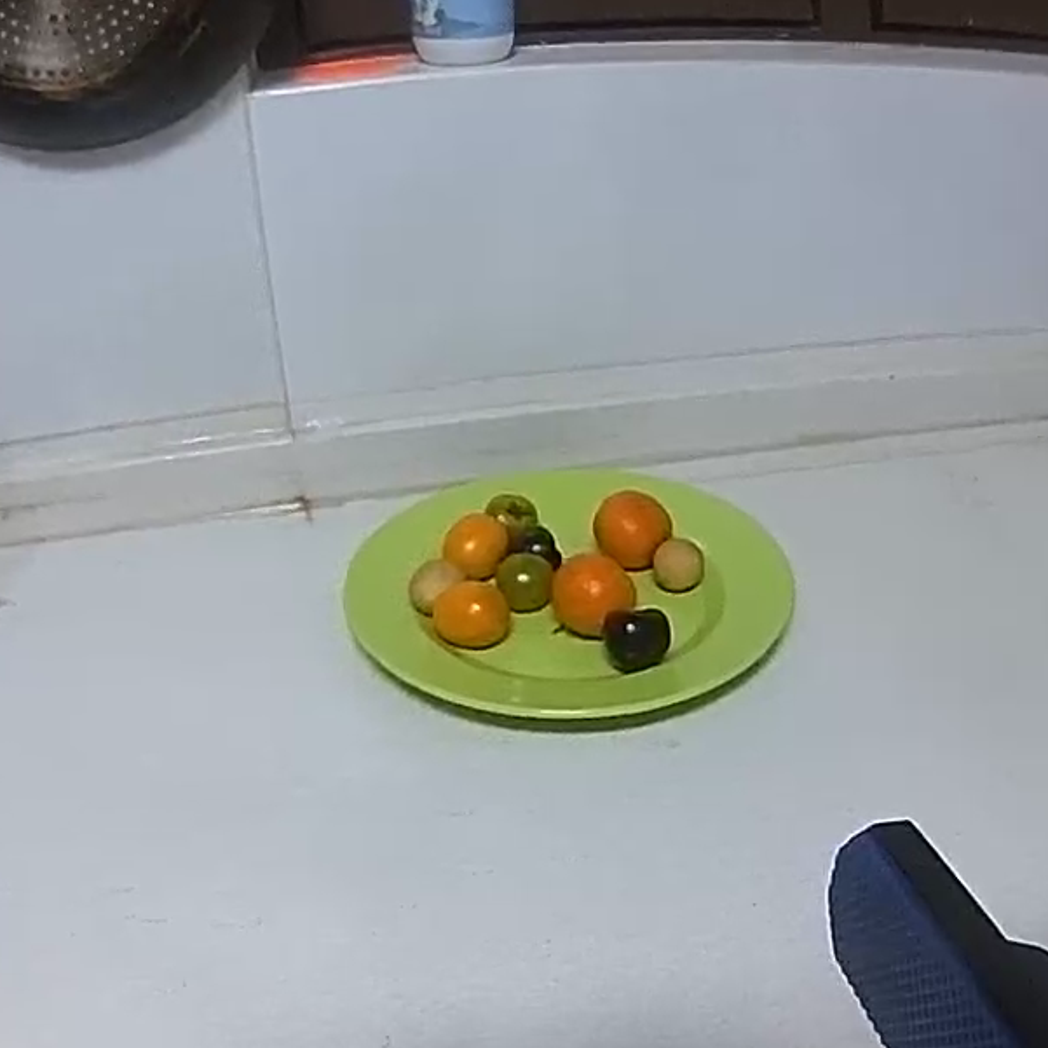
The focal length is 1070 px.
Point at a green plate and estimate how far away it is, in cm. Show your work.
Pixel: (543, 675)
Edge pixels: (344, 596), (792, 596)
Apparent size = 792 - 344 = 448 px
True size ≈ 21.7 cm
Depth = focal length × true size / apparent size = 1070 × 21.7 / 448 = 51.8 cm
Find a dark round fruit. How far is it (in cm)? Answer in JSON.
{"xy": [640, 635], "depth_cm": 45.9}
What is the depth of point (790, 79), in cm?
56.2
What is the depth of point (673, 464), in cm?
65.5
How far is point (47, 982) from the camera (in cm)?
34.5
